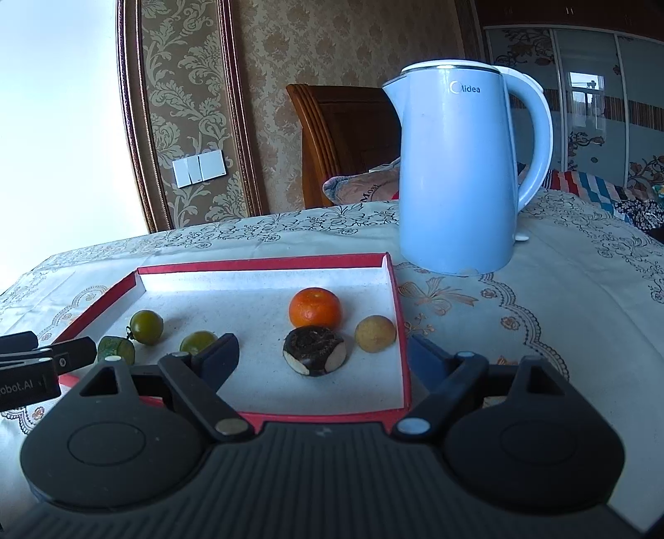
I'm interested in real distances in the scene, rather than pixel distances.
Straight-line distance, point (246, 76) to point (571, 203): 109.3 cm.
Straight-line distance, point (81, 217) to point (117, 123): 31.3 cm.
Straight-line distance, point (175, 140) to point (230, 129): 20.1 cm.
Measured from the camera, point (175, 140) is 83.8 cm away.
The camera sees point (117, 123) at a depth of 71.2 cm.
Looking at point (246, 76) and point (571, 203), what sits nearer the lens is point (571, 203).
